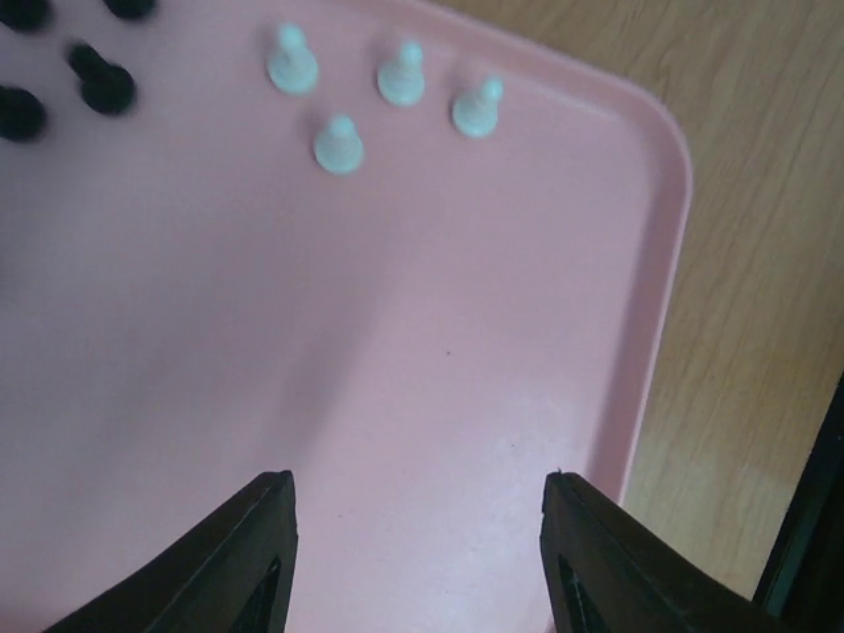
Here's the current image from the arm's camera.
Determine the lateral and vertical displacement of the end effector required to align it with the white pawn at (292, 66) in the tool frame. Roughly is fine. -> left 2 in / up 3 in
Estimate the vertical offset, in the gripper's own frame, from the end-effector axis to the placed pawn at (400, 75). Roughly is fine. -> up 3 in
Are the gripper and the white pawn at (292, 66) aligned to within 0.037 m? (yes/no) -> no
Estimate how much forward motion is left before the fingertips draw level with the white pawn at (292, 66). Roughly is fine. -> about 4 in
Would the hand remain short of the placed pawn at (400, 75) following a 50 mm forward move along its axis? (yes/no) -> yes
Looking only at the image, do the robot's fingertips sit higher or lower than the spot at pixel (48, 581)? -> higher
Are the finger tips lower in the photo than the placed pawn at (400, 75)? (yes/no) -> yes
